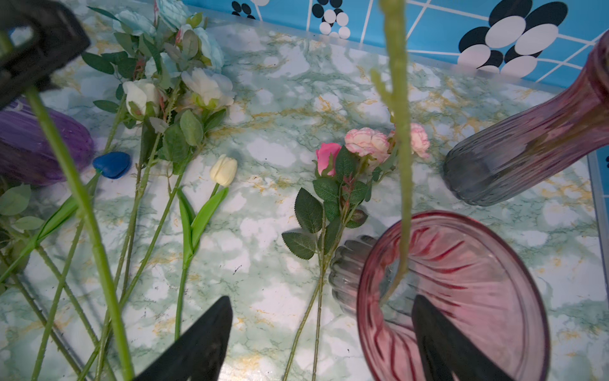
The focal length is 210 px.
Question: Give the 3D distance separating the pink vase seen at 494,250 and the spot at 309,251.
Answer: Estimated: 22.4 cm.

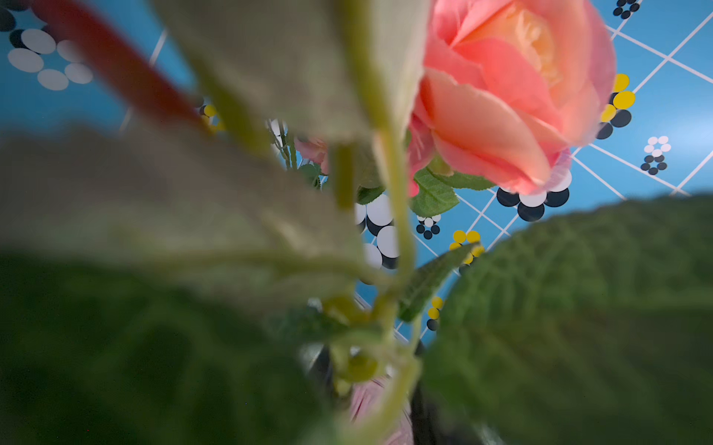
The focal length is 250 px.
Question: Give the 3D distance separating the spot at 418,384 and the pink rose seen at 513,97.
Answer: Estimated: 8.4 cm.

